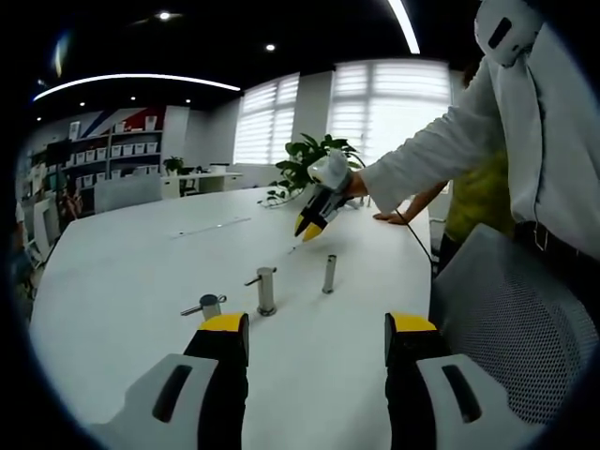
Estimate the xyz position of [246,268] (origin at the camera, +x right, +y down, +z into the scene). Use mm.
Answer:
(-126, 74, 346)

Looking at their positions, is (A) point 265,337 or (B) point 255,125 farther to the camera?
(B) point 255,125

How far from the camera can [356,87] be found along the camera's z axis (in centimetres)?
224.1

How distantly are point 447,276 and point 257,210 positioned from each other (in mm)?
698

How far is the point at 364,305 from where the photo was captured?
0.28 meters

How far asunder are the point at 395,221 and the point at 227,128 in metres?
4.57

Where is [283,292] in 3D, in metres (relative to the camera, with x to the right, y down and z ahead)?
(-0.047, 0.099, 0.295)

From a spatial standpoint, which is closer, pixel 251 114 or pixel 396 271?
pixel 396 271

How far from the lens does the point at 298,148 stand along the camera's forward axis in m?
0.91

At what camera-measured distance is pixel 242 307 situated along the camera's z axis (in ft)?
0.81

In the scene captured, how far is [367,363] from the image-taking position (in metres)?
0.17

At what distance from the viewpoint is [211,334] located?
0.258 feet

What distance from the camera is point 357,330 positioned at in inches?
8.93

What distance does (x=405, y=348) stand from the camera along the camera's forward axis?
68mm

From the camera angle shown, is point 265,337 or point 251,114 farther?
point 251,114

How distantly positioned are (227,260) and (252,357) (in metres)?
0.24

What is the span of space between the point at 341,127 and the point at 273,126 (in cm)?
141.9
